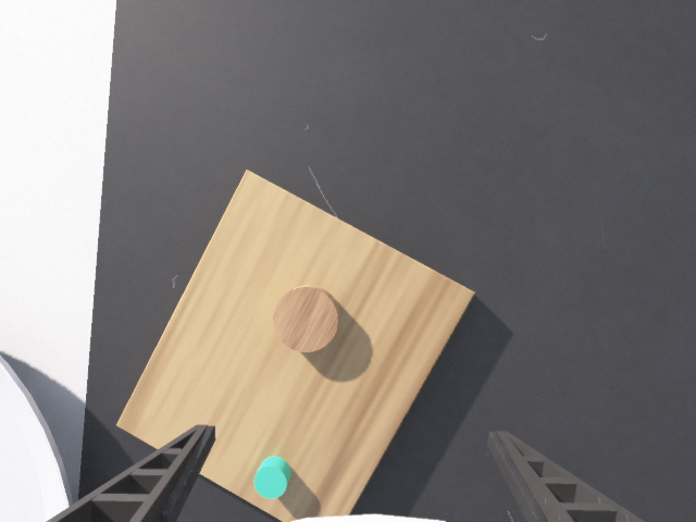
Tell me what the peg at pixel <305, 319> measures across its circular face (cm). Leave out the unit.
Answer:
2.1
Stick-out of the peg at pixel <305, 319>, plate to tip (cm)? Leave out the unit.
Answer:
0.7
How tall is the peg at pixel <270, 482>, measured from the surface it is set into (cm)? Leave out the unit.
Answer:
0.7
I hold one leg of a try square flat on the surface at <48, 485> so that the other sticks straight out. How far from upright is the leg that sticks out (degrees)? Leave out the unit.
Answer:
22
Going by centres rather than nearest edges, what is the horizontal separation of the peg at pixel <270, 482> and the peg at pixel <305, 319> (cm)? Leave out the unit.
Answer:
5.4
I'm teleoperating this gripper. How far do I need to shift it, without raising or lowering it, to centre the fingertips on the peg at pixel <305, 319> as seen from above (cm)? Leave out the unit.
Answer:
2.9
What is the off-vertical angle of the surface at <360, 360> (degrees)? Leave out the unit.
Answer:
90
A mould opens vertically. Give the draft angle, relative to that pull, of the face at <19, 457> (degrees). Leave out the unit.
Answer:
90
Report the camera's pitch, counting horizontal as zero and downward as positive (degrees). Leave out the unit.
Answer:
85
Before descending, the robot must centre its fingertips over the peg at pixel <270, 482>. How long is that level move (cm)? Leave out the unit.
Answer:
4.0
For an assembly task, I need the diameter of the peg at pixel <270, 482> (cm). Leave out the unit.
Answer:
1.1
